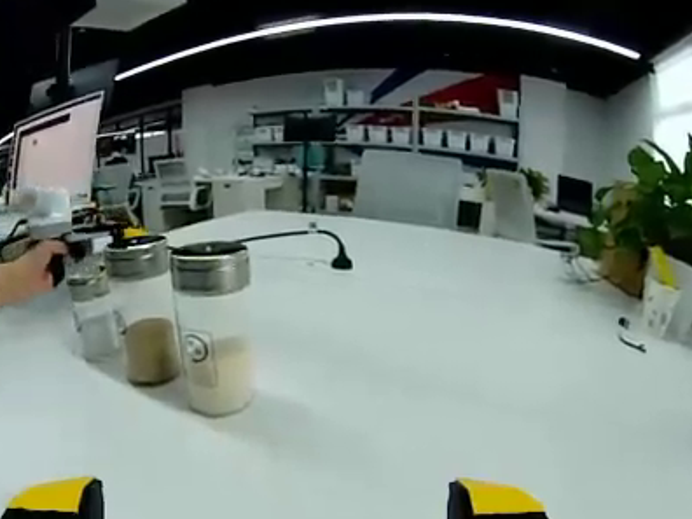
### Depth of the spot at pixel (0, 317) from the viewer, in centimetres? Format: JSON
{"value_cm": 36.6}

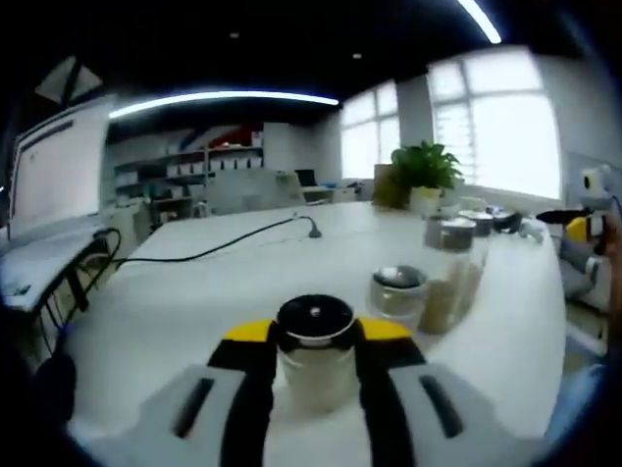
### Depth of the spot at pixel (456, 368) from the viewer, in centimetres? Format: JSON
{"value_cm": 12.5}

